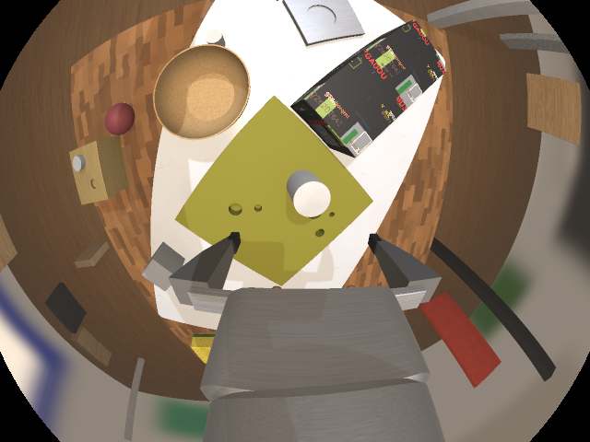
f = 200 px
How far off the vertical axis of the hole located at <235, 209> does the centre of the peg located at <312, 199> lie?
7 cm
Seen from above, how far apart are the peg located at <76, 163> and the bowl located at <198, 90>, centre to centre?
17 cm
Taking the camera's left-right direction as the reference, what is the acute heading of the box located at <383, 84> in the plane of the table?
44 degrees
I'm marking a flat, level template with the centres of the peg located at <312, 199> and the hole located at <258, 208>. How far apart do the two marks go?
5 cm
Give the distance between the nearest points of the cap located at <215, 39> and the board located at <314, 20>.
8 cm
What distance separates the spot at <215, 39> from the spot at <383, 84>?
17 cm
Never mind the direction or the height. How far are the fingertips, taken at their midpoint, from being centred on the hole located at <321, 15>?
24 cm
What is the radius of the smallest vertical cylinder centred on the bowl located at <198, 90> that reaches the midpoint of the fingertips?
15 cm
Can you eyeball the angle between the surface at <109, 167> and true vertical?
0 degrees
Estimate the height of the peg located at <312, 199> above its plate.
4 cm
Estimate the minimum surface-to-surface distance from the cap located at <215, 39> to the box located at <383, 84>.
11 cm
